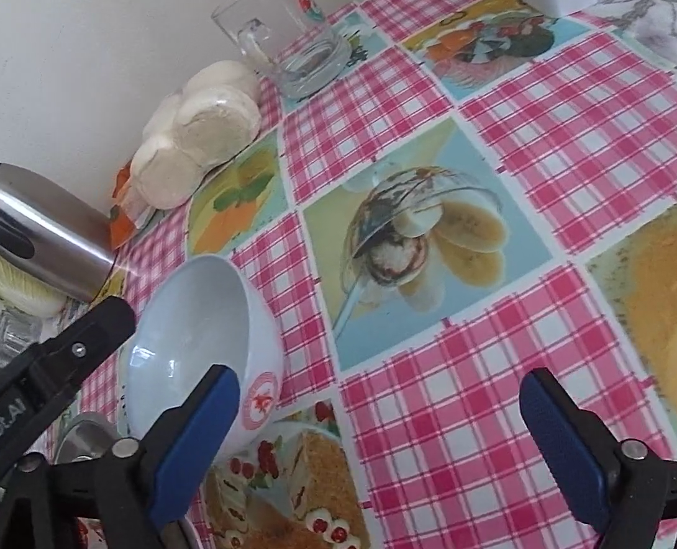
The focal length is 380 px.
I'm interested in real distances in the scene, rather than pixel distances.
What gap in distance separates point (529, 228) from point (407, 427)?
0.10 metres

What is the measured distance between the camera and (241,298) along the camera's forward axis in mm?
191

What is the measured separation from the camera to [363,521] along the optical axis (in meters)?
0.14

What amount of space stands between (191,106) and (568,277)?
316 mm

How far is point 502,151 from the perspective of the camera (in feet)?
0.59

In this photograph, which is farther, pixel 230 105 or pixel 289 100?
pixel 289 100

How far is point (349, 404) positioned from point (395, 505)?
0.174 feet

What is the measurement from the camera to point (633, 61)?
149mm

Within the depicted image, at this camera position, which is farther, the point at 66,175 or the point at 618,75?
the point at 66,175

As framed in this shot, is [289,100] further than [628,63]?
Yes

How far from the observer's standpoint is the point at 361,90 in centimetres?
27.0

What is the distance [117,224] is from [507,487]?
44.4 cm

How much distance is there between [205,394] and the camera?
0.09 metres

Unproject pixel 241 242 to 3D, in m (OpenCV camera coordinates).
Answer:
(-0.072, -0.023, 0.275)

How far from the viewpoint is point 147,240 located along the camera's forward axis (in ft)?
1.27

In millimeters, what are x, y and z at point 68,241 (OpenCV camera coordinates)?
(-347, -38, 397)

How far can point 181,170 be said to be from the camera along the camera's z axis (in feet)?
1.10

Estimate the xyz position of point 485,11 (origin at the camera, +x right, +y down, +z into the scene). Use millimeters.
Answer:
(114, -214, 238)

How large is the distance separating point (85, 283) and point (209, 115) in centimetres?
30.2

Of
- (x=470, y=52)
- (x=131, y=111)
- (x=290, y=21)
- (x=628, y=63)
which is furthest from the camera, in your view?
(x=131, y=111)

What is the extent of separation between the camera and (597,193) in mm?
142

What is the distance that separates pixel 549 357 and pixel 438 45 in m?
0.24

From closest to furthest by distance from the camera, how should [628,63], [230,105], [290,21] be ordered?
[628,63] < [290,21] < [230,105]
